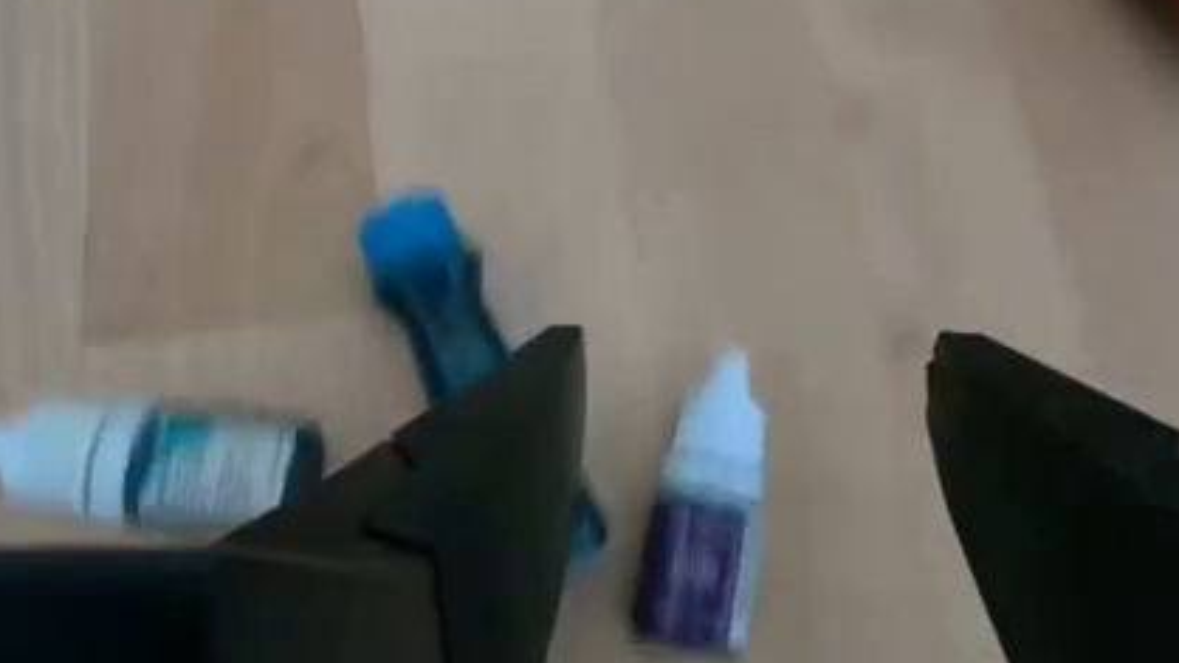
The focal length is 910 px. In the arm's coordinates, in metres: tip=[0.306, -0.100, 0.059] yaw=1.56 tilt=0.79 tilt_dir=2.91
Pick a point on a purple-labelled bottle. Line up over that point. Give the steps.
Purple-labelled bottle: at (698, 469)
Where the gripper would land: (672, 425)
Offset right in the image ≈ 0.003 m
Offset up in the image ≈ -0.008 m
Image right, in the arm's axes = (cos(yaw), sin(yaw)) = (cos(1.56), sin(1.56)) = (0.011, 1.000)
Image up, in the arm's axes = (-sin(yaw), cos(yaw)) = (-1.000, 0.011)
Move = offset right × image right + offset up × image up = 0.003 × (0.011, 1.000) + (-0.008) × (-1.000, 0.011) = (0.008, 0.003) m
New position = tip + move = (0.306, -0.100) + (0.008, 0.003) = (0.314, -0.097) m
Distance to move = √(0.008² + 0.003²) = 0.009 m
Lined up already (within 0.02 m)? 0.009 < 0.02, so yes
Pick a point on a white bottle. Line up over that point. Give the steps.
White bottle: at (139, 455)
Where the gripper would land: (672, 425)
Offset right in the image ≈ -0.076 m
Offset up in the image ≈ -0.009 m
Image right, in the arm's axes = (cos(yaw), sin(yaw)) = (cos(1.56), sin(1.56)) = (0.011, 1.000)
Image up, in the arm's axes = (-sin(yaw), cos(yaw)) = (-1.000, 0.011)
Move = offset right × image right + offset up × image up = -0.076 × (0.011, 1.000) + (-0.009) × (-1.000, 0.011) = (0.008, -0.076) m
New position = tip + move = (0.306, -0.100) + (0.008, -0.076) = (0.314, -0.176) m
Distance to move = √(0.008² + (-0.076)²) = 0.076 m
Lined up already (within 0.02 m)? 0.076 ≥ 0.02, so no
